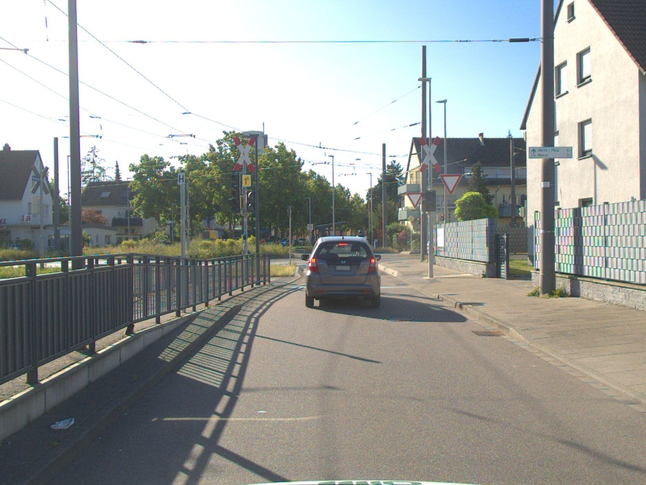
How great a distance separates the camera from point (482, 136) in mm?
71681

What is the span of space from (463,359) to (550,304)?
556 centimetres

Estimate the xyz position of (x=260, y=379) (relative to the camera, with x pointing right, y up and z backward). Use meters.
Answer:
(-0.68, -1.42, -7.09)

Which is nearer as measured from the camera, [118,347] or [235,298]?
[118,347]

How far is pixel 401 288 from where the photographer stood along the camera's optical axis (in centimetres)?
1962

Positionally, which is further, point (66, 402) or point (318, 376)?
point (318, 376)

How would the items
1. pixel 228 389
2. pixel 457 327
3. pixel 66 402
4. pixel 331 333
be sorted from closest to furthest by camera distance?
1. pixel 66 402
2. pixel 228 389
3. pixel 331 333
4. pixel 457 327

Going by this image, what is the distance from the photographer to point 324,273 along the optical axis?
1372 cm

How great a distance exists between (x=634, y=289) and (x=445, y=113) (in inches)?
1006

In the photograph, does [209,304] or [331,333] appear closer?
[331,333]

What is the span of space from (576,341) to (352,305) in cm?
621

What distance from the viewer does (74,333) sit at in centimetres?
623

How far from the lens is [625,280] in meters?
12.6

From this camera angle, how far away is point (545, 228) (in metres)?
14.7

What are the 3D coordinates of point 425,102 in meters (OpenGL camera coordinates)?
(5.40, 7.03, -34.18)

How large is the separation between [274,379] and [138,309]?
2386 mm

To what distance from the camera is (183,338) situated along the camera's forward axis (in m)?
9.27

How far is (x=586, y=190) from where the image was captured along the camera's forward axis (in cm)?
2578

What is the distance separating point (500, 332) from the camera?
10.9m

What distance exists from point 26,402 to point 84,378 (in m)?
1.25

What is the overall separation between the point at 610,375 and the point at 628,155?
57.7ft

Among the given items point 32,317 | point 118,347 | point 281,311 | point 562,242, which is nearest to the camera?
point 32,317

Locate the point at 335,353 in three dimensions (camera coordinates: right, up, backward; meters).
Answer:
(0.17, -1.42, -8.73)
